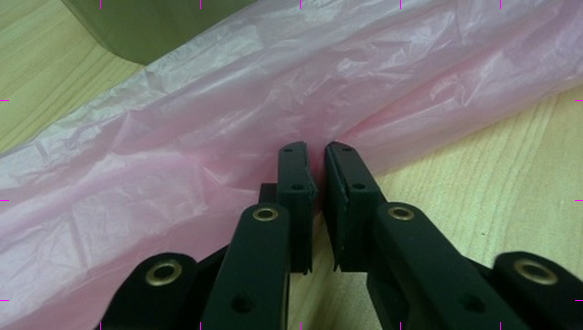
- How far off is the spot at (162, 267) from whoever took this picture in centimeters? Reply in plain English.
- About 6.0 cm from the camera.
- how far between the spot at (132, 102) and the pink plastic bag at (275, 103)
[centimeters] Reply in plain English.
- About 5.6 cm apart.
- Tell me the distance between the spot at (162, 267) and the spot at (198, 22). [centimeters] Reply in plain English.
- Straight line: 10.2 cm.
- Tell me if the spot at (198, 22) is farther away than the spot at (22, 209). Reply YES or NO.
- YES.
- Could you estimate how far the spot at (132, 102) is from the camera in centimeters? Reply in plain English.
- Roughly 11.5 cm.
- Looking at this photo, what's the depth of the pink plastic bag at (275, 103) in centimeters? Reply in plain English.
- That's 11.1 cm.
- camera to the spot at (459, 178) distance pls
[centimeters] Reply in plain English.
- Roughly 11.5 cm.
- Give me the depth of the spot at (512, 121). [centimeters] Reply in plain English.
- Somewhere near 12.0 cm.
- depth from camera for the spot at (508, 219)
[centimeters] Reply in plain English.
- Roughly 10.6 cm.
